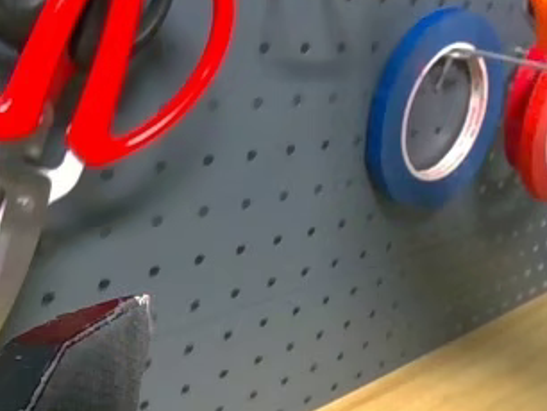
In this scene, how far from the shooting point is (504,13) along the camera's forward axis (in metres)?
0.420

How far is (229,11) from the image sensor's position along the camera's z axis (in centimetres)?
23.6

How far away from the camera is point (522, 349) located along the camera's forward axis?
21.44 inches

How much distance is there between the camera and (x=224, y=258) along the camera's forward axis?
350 mm

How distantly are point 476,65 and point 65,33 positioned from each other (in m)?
0.268

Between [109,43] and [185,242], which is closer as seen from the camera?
[109,43]

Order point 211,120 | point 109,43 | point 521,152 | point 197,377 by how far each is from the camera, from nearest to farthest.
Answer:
1. point 109,43
2. point 211,120
3. point 197,377
4. point 521,152

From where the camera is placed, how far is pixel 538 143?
1.406ft

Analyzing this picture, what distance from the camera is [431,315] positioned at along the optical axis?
517 millimetres

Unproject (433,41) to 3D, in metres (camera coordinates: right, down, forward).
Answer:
(0.083, -0.085, 0.369)

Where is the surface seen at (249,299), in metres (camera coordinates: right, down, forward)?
(-0.013, 0.050, 0.375)

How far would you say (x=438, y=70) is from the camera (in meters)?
0.395

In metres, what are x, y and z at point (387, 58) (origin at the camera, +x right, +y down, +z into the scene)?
(0.058, -0.075, 0.365)

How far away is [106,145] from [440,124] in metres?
0.252

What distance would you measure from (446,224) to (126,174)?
0.866 feet

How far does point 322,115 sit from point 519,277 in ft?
1.083

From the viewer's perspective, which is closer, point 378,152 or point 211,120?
point 211,120

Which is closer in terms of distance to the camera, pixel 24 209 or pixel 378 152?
pixel 24 209

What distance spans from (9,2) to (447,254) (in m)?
0.366

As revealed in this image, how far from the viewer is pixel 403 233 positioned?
0.449 metres

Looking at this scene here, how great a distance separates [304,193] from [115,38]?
0.173 m

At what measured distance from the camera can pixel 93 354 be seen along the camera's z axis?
84 mm

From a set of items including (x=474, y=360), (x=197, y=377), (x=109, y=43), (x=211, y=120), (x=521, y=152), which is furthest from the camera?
(x=474, y=360)
